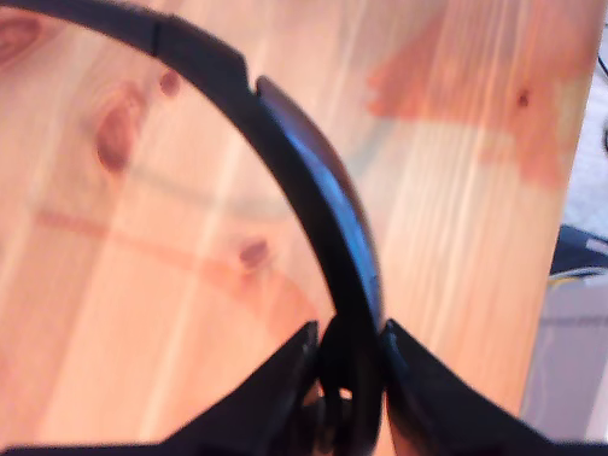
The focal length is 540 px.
How far apart, point to point, are pixel (240, 427) and pixel (501, 130) in millimetres? Roughly is fine. Write numbers in words. two hundred forty-seven millimetres
How far apart, point to point, are pixel (276, 48) and pixel (555, 130) in millimetres? Roughly is fine. Write numbers in words. one hundred fifty-six millimetres
How far apart, point to point, are pixel (325, 48) and pixel (368, 182) in millimetres? Roughly is fine. Write numbers in words. seventy-seven millimetres
Do you think pixel (501, 130) or pixel (240, 427) is closer to the camera? pixel (240, 427)
